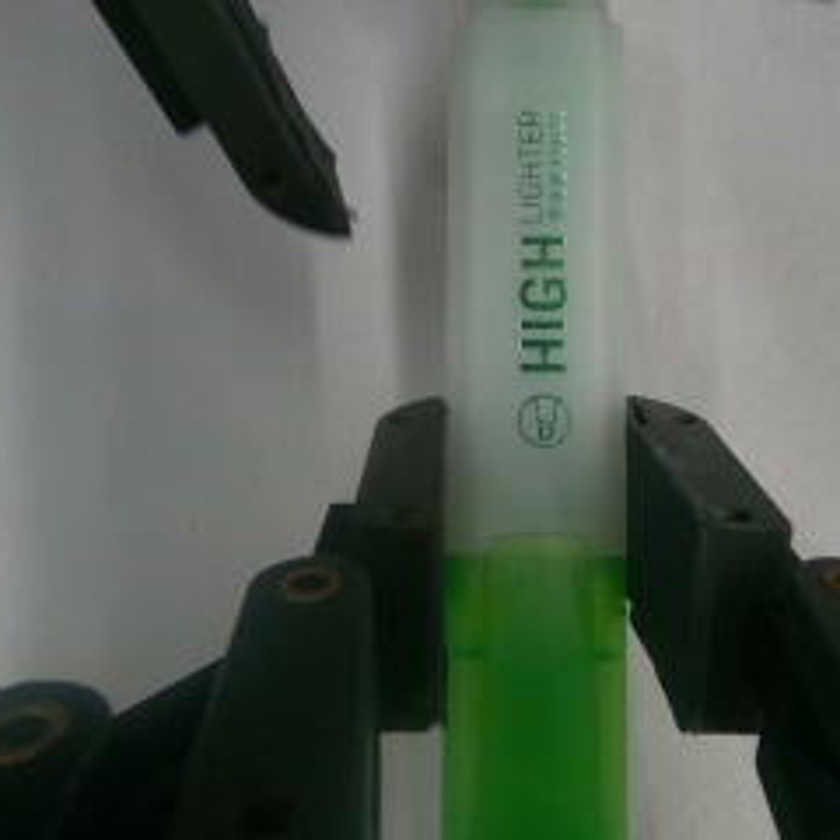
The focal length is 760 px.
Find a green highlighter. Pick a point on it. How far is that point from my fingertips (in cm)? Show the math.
Where the fingertips would meet: pixel (527, 463), depth ≈ 11.2 cm
Green highlighter: pixel (537, 260), depth ≈ 8.6 cm
Ahead = object depth − fingertip depth = 8.6 − 11.2 = -2.6 cm
Right of the fingertips ≈ -0.1 cm
Down from the fingertips ≈ -2.4 cm
Straight-line distance = √(ahead² + right² + down²) = √((-2.6)² + (-0.1)² + (-2.4)²) = 3.5 cm
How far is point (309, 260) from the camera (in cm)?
14.5
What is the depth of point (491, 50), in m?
0.09
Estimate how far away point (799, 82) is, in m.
0.15
